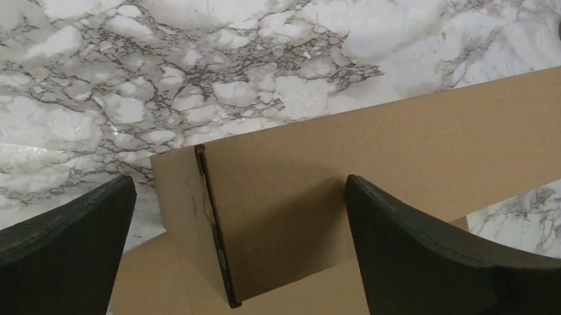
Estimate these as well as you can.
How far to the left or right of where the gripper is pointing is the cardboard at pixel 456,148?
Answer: 101 mm right.
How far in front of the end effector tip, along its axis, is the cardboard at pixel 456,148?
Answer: 24 mm.
